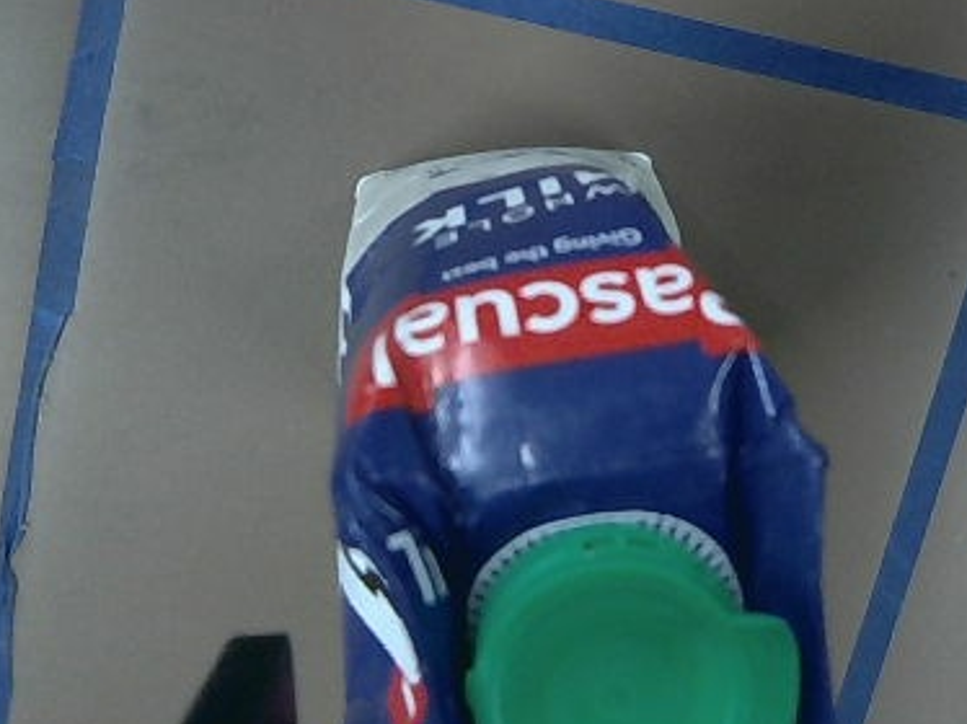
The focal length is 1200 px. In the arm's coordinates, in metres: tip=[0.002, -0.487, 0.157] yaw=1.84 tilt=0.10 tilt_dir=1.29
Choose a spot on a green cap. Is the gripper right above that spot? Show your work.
Green cap: pixel (629, 678)
Spot straight below the gripper: (647, 655)
Error right in the image ≈ -0.006 m
Error up in the image ≈ 0.015 m
Image right, in the arm's axes = (cos(yaw), sin(yaw)) = (cos(1.84), sin(1.84)) = (-0.266, 0.964)
Image up, in the arm's axes = (-sin(yaw), cos(yaw)) = (-0.964, -0.266)
Move = error right * image right + error up * image up = -0.006 * (-0.266, 0.964) + 0.015 * (-0.964, -0.266) = (-0.013, -0.010) m
New position = tip + move = (0.002, -0.487) + (-0.013, -0.010) = (-0.011, -0.497) m
Length of the move = sqrt((-0.013)^2 + (-0.010)^2) = 0.016 m
Lined up (within 0.02 m)? 0.016 < 0.02, so yes
